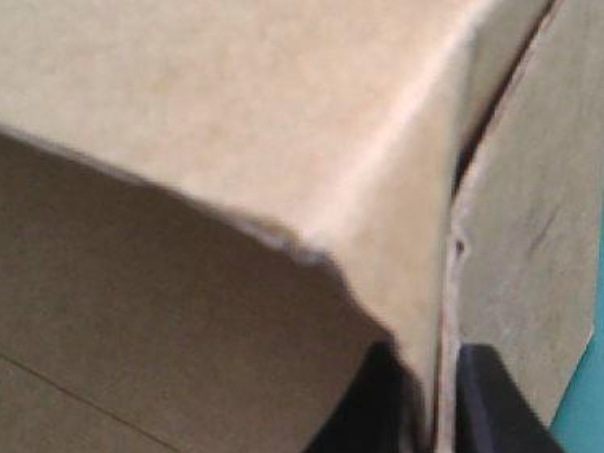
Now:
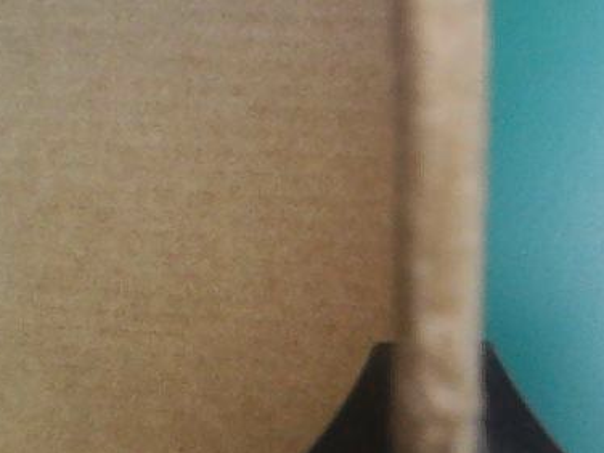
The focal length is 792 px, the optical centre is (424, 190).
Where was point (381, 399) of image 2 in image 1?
on the gripper
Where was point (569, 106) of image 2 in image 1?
out of view
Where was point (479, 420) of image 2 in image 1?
on the gripper
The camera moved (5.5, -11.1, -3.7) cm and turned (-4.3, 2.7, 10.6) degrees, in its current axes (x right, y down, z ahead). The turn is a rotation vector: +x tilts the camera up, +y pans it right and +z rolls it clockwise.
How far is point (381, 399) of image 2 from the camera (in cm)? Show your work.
In image 1: it moves with the camera, so can't triangulate
Depth ≈ 9.8 cm
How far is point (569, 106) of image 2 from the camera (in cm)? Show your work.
In image 1: out of view, so can't triangulate
Depth ≈ 36.9 cm
